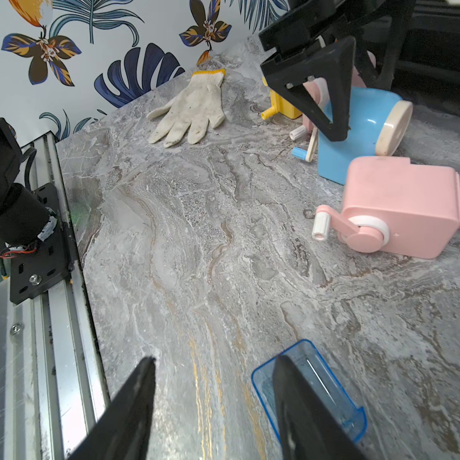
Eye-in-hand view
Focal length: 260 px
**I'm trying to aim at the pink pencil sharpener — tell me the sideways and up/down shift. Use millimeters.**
right: 139 mm, up: 7 mm

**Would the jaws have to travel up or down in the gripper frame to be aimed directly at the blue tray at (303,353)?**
down

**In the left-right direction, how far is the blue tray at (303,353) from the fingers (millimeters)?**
right: 66 mm

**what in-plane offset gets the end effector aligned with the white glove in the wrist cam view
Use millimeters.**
left: 42 mm, up: 57 mm

